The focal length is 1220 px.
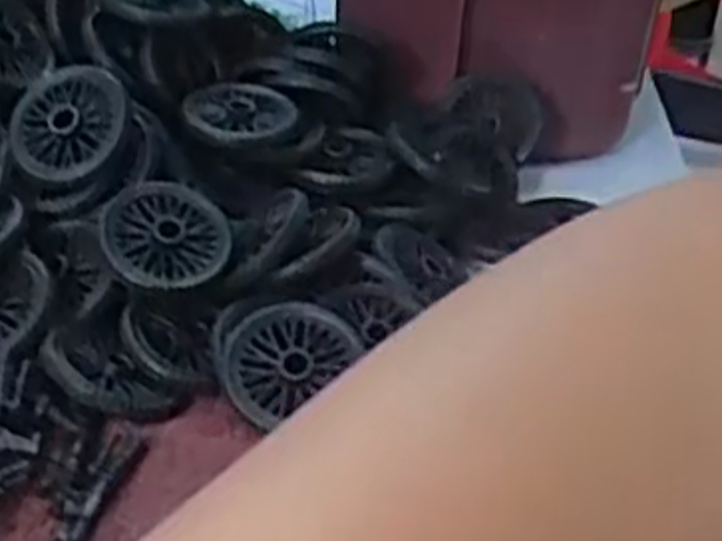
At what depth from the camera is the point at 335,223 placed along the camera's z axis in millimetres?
352

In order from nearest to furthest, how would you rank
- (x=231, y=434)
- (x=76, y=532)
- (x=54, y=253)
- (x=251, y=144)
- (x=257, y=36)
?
1. (x=76, y=532)
2. (x=231, y=434)
3. (x=54, y=253)
4. (x=251, y=144)
5. (x=257, y=36)

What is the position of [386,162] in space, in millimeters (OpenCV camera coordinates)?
(8, -35, 393)

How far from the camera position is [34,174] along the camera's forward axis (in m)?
0.35

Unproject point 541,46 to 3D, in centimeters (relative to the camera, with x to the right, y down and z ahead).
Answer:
(6.8, -8.4, 46.9)

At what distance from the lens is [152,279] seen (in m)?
0.33

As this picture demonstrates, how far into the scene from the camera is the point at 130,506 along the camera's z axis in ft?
0.94

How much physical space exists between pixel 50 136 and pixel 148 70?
5.9 cm

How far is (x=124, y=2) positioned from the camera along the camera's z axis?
0.41m

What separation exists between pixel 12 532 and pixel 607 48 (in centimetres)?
30.7

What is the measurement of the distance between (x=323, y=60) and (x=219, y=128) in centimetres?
4.7

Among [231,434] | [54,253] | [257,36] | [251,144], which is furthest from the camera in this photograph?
[257,36]

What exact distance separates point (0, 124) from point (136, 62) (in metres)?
0.05

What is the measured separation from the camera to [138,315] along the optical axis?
32.7 centimetres

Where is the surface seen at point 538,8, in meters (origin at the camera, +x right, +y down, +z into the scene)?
(0.064, -0.095, 0.455)

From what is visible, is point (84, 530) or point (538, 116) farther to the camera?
point (538, 116)

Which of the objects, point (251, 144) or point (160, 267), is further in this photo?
point (251, 144)

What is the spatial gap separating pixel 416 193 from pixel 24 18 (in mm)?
141

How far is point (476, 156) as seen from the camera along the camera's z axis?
42.0 cm

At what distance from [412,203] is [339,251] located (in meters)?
0.06

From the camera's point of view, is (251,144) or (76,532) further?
(251,144)

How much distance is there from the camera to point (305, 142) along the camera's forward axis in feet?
1.28

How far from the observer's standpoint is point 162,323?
0.33 meters
